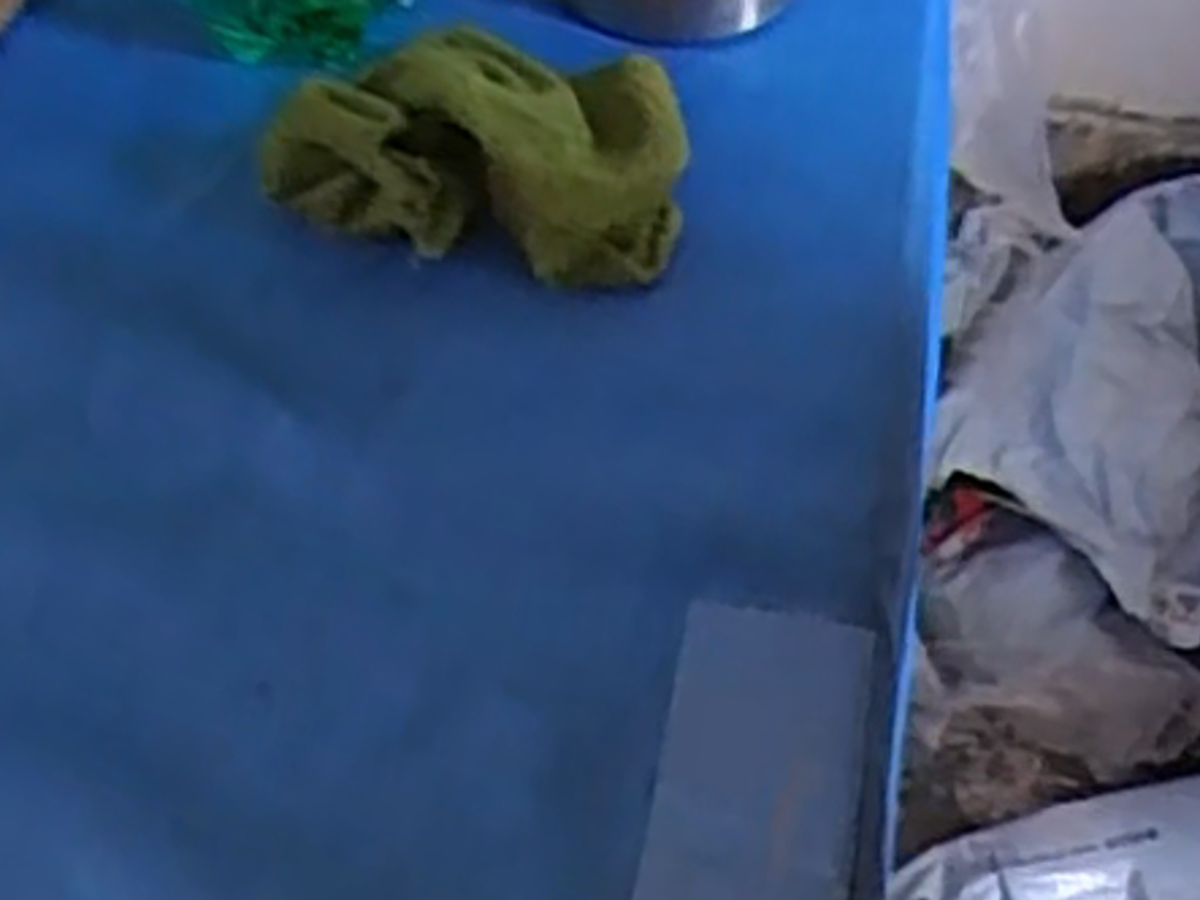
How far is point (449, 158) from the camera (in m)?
0.438
